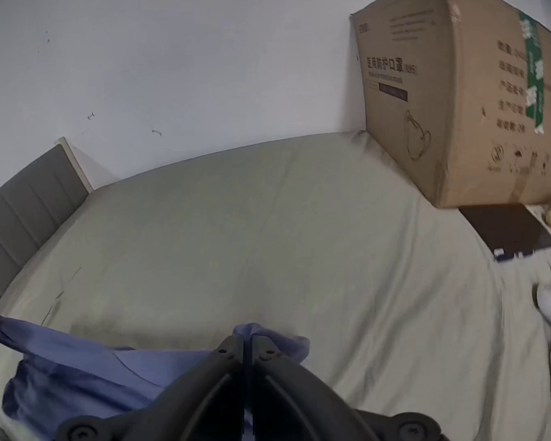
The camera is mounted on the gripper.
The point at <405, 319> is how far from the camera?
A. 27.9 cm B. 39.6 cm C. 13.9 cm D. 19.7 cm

A. 27.9 cm

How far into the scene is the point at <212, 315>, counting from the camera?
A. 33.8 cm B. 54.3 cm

A. 33.8 cm

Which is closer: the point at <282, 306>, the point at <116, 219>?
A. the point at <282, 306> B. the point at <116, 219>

A. the point at <282, 306>

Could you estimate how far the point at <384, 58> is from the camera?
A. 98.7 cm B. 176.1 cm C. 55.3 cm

C. 55.3 cm

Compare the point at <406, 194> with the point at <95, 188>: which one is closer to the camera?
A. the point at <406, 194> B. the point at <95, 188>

A. the point at <406, 194>

